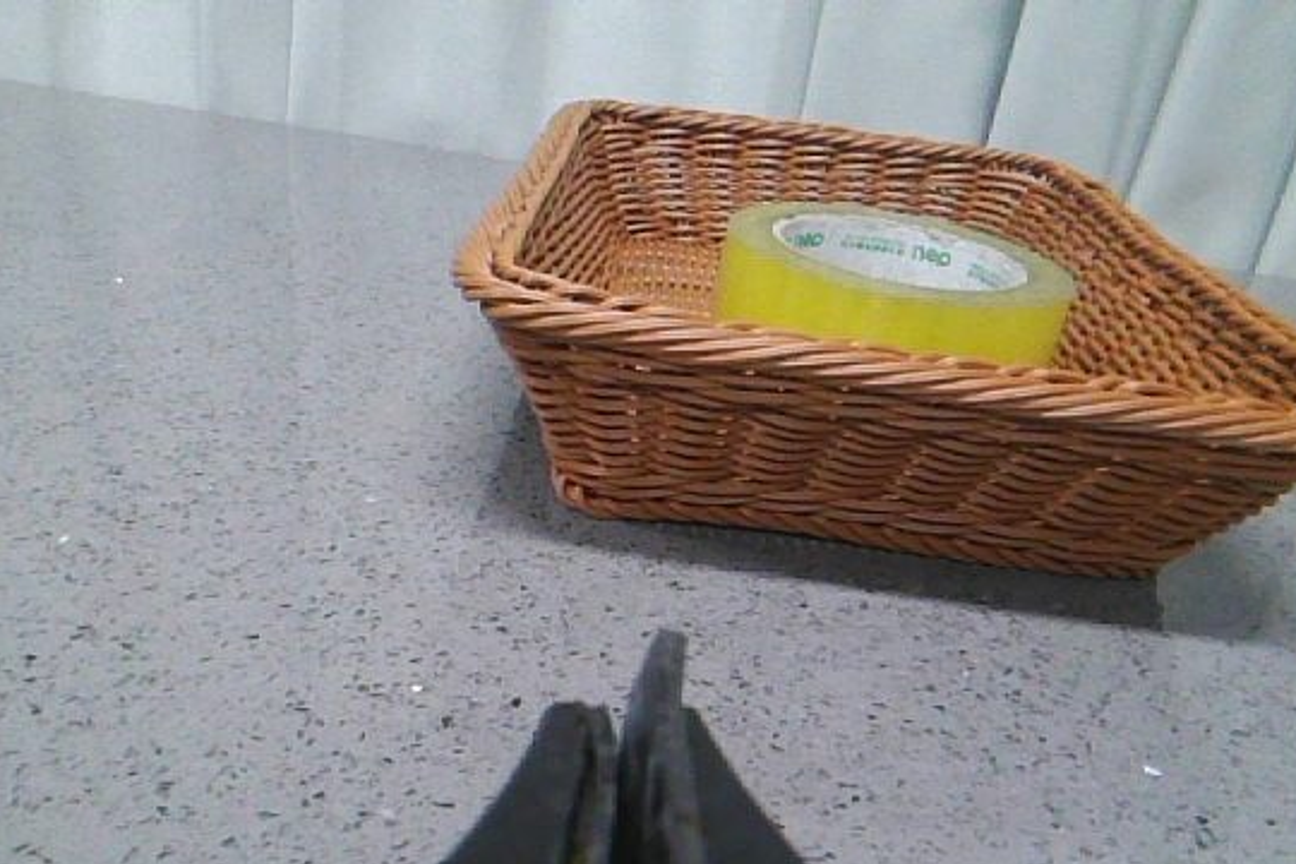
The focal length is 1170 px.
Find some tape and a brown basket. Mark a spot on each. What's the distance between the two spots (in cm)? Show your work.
Tape: pixel (927, 298), depth ≈ 33.4 cm
Brown basket: pixel (1189, 406), depth ≈ 27.3 cm
Difference in the image plane ≈ 5.8 cm
Depth difference = 33.4 - 27.3 = 6.1 cm
Total distance = √(difference in the image plane² + depth difference²) = √(5.8² + 6.1²) = 8.4 cm
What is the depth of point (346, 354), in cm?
41.1
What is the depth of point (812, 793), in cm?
23.4
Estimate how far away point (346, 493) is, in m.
0.319
